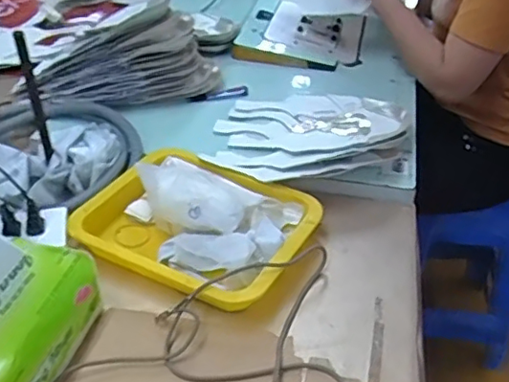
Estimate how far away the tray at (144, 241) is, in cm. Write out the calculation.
Edges: (90, 199), (278, 278)
Physical size ≈ 24.3 cm
Apparent size = sqrt((278 - 90)^2 + (278 - 199)^2) = 204 px
Focal length ≈ 590 px
Depth = focal length * physical size / apparent size = 590 * 24.3 / 204 = 70.3 cm
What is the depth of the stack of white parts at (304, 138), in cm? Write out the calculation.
Edges: (199, 155), (408, 135)
Physical size ≈ 30.9 cm
Apparent size = sqrt((408 - 199)^2 + (155 - 135)^2) = 210 px
Depth = focal length * physical size / apparent size = 590 * 30.9 / 210 = 86.8 cm
